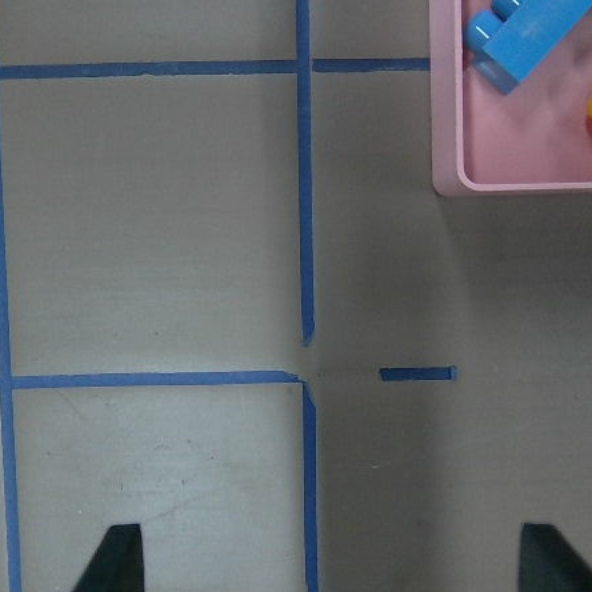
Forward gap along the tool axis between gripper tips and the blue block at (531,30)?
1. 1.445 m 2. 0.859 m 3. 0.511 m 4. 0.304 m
4.
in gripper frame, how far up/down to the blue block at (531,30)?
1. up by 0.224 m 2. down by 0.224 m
1.
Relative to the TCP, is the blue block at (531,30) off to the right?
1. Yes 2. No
1.
